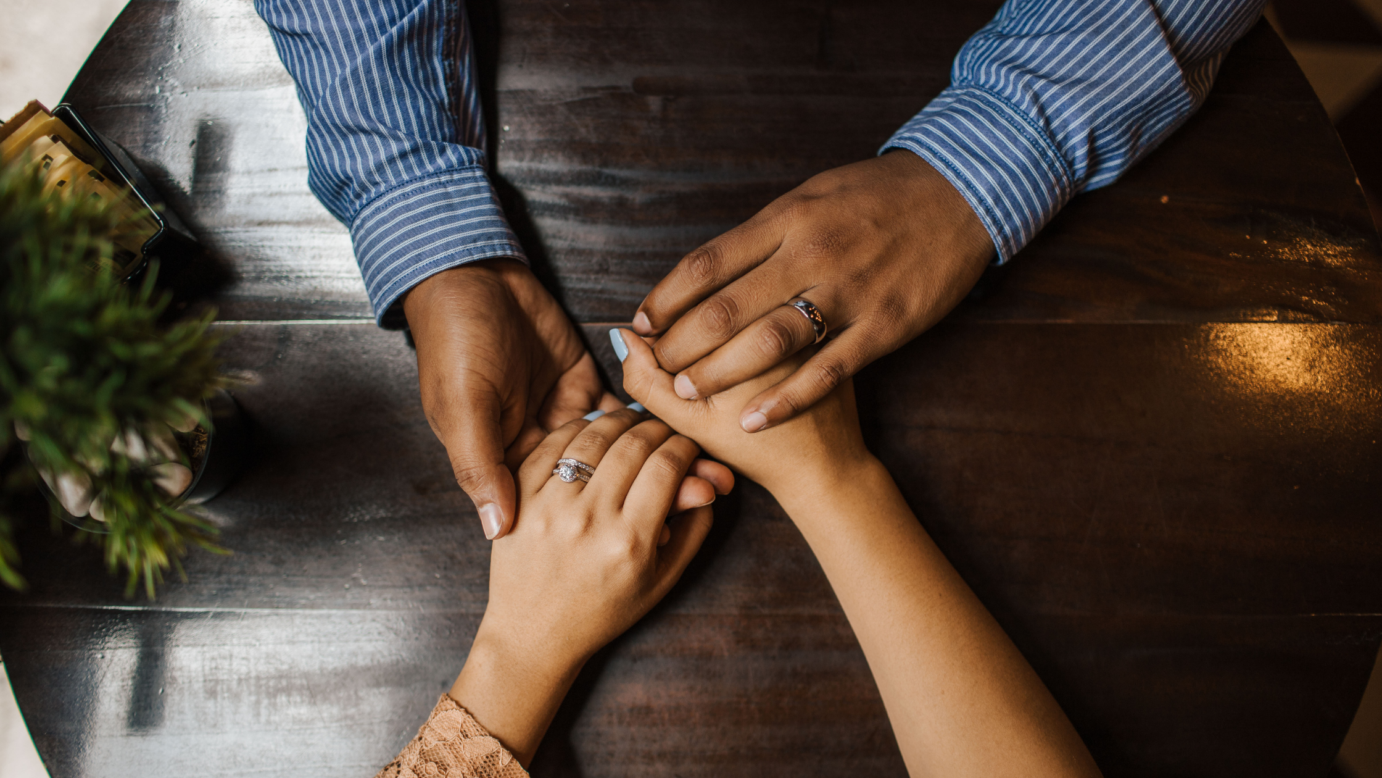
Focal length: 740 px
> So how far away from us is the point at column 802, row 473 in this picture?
about 395 mm
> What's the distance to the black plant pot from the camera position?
about 360 mm
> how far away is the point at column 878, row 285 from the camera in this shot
about 405 mm
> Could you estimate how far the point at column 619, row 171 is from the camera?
about 449 mm
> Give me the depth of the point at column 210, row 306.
about 419 mm
